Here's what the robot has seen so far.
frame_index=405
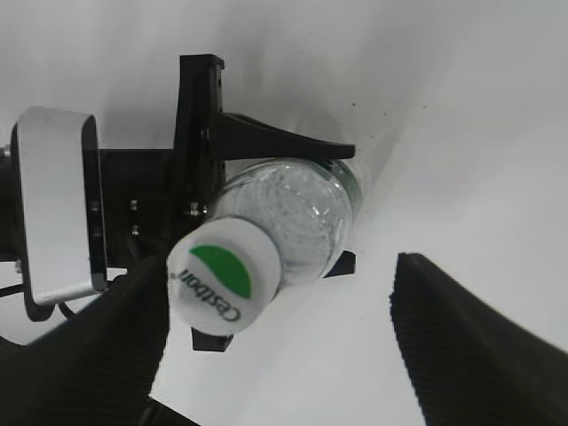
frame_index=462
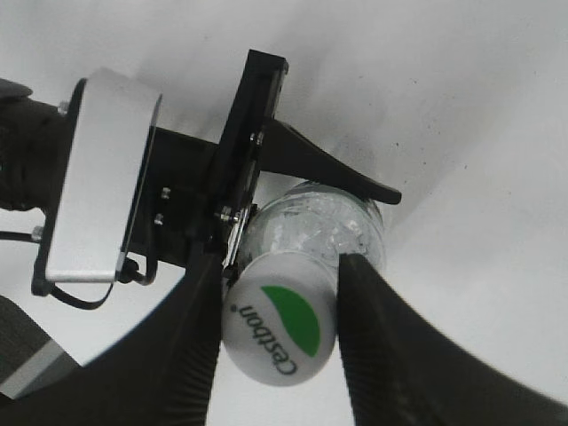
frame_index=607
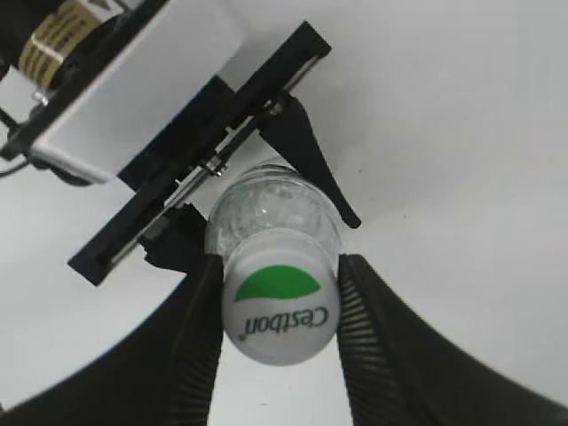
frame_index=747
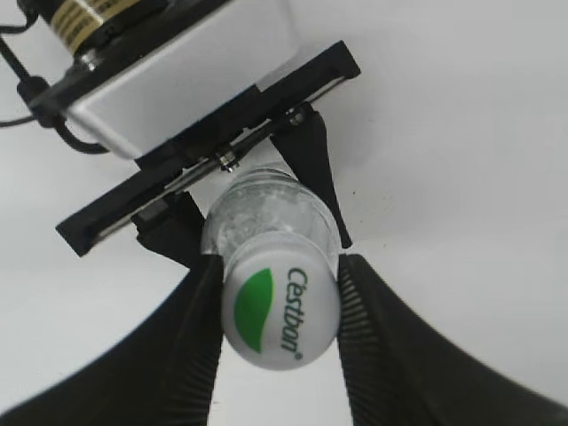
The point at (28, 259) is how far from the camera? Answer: The camera is separated from the point at (28, 259) by 27.7 centimeters.
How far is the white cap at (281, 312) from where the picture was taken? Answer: The z-distance from the camera to the white cap at (281, 312) is 10.4 centimeters.
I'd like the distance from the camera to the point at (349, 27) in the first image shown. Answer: The point at (349, 27) in the first image shown has a depth from the camera of 26.4 centimeters.
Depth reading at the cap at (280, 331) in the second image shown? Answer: The distance from the camera to the cap at (280, 331) in the second image shown is 10.5 centimeters.
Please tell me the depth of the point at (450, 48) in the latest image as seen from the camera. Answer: Looking through the camera, the point at (450, 48) in the latest image is about 27.6 centimeters away.
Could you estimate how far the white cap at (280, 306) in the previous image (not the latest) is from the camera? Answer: The white cap at (280, 306) in the previous image (not the latest) sits 10.5 centimeters from the camera.
